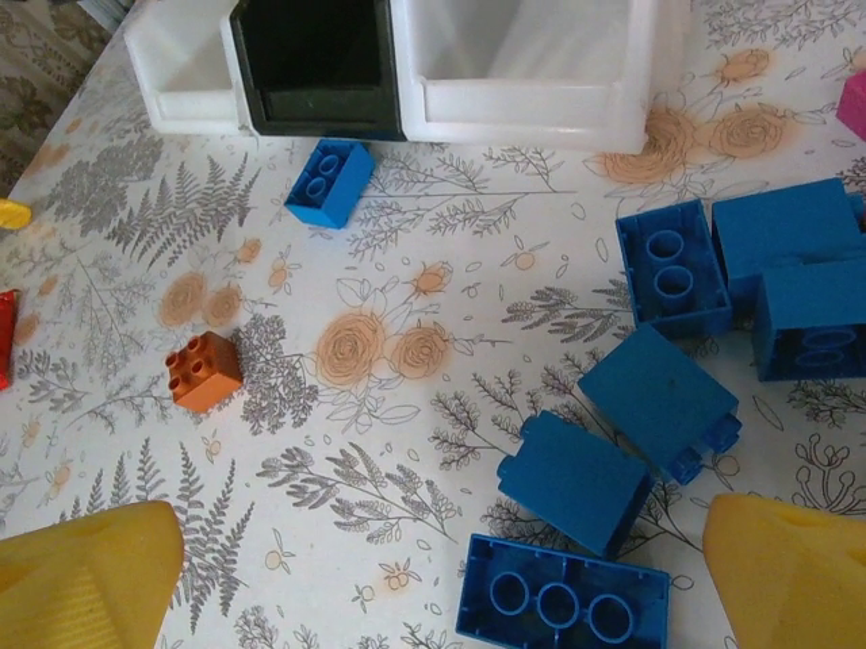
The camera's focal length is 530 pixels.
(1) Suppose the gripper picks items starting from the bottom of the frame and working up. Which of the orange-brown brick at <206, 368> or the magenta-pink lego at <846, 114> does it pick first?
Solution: The orange-brown brick.
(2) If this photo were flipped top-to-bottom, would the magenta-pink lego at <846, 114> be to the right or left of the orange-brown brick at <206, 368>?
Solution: Right.
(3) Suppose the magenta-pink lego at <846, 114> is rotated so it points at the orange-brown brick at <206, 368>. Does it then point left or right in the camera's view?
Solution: Left.
